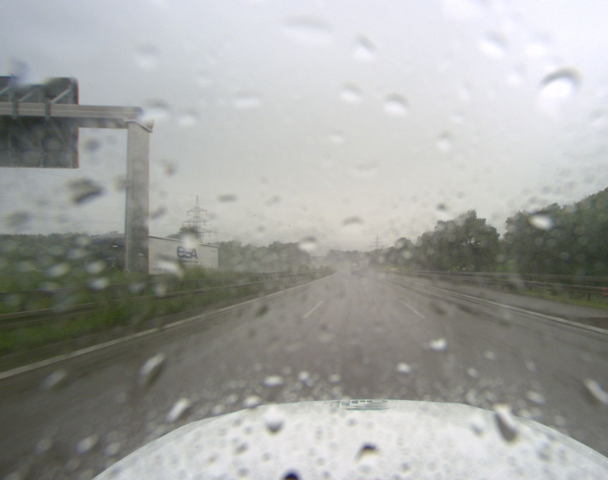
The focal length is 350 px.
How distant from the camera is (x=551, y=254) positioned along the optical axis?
168 feet

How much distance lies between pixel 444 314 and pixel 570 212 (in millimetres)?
62927

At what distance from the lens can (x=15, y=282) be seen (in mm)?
9830

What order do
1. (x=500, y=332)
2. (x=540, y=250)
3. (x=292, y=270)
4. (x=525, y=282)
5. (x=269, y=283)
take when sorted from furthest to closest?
(x=540, y=250) > (x=292, y=270) > (x=269, y=283) > (x=525, y=282) > (x=500, y=332)

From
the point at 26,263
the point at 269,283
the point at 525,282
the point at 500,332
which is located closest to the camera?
the point at 500,332

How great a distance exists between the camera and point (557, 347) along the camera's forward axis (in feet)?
19.9

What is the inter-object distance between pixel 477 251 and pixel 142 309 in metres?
48.5

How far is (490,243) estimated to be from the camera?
47.4m

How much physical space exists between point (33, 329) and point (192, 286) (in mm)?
7926

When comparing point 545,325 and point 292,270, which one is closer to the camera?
point 545,325

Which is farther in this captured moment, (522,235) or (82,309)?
(522,235)

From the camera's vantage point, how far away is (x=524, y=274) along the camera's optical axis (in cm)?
1908

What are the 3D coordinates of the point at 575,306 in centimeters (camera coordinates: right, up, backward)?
(1057, -255, -1219)

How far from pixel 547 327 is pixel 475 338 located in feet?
9.18

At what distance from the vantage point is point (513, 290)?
19670 mm

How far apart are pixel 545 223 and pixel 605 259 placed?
60.4ft

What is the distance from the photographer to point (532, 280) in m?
19.3

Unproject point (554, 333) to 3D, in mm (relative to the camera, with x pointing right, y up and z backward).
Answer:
(5987, -2186, -7521)

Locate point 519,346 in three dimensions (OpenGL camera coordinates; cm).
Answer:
(418, -203, -619)

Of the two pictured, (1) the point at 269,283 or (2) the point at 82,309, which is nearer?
(2) the point at 82,309

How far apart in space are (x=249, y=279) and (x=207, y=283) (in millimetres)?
7928

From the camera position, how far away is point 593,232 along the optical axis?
52.7 meters

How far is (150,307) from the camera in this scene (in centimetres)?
1152
